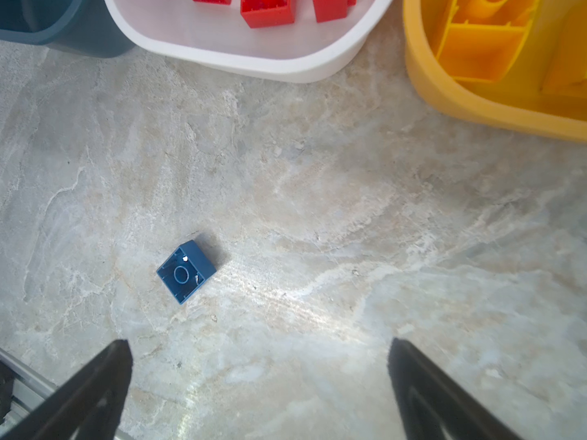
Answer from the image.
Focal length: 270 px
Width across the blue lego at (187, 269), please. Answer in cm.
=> 3.7 cm.
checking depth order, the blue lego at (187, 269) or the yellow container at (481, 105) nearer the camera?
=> The yellow container.
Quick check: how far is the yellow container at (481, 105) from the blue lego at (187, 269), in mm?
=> 194 mm.
